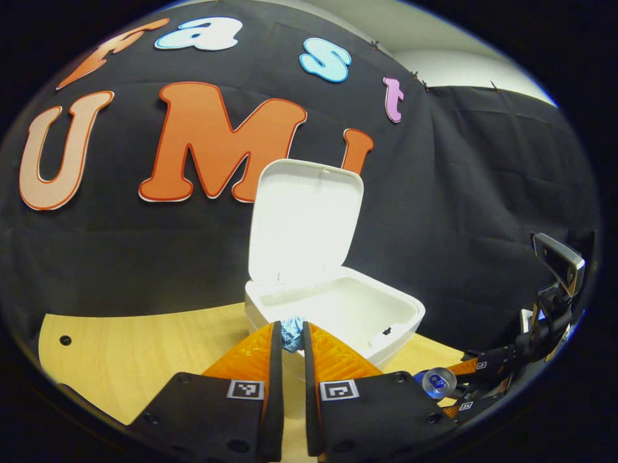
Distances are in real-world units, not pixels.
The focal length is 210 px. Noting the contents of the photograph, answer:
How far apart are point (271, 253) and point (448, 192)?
2.961 ft

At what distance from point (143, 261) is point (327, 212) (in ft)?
1.367

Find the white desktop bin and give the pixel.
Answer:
(388, 328)

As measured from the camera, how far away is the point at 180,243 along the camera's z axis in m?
0.404

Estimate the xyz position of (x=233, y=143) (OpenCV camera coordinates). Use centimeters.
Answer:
(-16.0, -21.9, 38.8)

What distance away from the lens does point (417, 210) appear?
882 millimetres

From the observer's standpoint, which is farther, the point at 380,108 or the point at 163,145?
the point at 380,108

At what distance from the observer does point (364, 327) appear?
0.334m

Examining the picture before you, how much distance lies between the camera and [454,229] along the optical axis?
0.773 metres

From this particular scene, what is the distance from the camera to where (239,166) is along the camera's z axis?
421 mm

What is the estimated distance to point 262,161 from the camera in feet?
1.476

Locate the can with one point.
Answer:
(437,381)

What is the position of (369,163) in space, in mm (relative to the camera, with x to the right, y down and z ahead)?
(220, -276, 676)

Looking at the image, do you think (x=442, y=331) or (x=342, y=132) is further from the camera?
(x=442, y=331)

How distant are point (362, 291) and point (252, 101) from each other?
0.506 metres

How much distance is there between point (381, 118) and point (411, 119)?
22.8 cm

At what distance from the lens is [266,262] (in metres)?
0.279

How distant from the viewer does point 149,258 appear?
0.361 meters

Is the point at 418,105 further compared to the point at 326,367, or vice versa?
the point at 418,105

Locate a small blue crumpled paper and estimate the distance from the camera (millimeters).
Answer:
(291,339), 120 millimeters
